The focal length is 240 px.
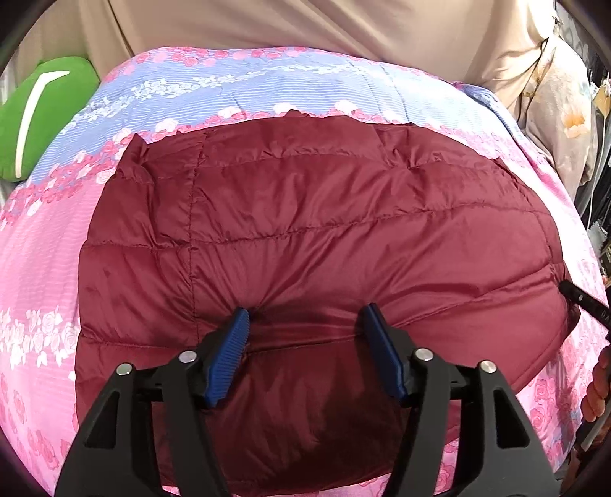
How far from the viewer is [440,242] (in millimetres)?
139

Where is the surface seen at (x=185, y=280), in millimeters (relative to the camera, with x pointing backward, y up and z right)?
(-118, -17, -65)

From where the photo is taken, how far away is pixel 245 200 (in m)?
0.134

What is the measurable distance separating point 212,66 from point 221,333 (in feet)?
1.721

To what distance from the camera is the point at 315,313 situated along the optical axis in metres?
0.124

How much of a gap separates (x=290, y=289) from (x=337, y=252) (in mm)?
33

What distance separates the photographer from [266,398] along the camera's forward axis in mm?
100

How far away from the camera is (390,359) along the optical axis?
3.10 inches

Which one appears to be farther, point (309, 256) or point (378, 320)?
point (309, 256)

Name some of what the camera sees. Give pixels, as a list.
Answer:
- beige cloth (305,34)
- green cushion (38,114)

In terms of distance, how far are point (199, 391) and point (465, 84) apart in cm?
86.6

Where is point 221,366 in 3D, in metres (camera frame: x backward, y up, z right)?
(-0.078, -0.044, -0.031)

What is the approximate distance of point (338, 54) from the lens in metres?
0.416

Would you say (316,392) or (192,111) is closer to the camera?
(316,392)

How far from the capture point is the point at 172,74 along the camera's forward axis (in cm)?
32.0

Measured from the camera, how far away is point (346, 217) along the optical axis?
0.455ft

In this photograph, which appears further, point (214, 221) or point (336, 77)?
point (336, 77)

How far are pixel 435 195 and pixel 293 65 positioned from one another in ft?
1.347
